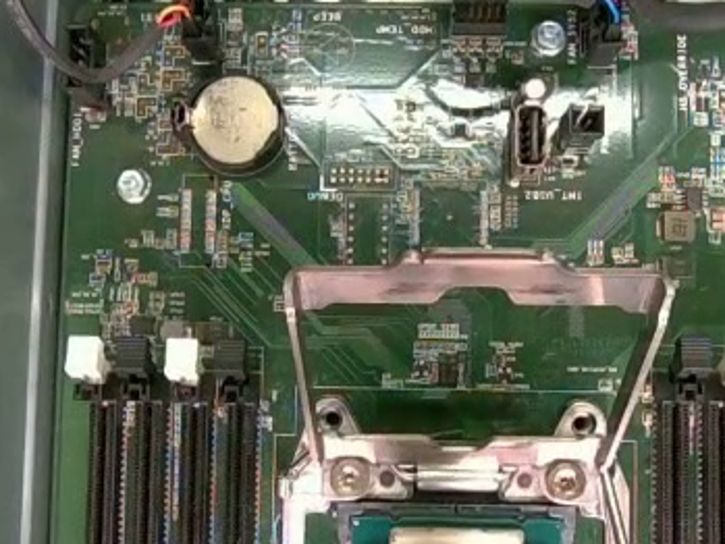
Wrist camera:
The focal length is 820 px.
Q1. Quick sanity check: point (7, 3) more than 5 inches out from the camera? (yes/no)
A1. yes

Q2. what's the real distance the green motherboard located at (410, 129) to point (185, 30)
Report lengths in inches.
A2. 2.1

Q3. Looking at this photo, what's the depth of the green motherboard located at (410, 129) in inches?
A3. 7.5

Q4. Checking: how far is point (185, 30) from my camera right now in inches?
A4. 7.2

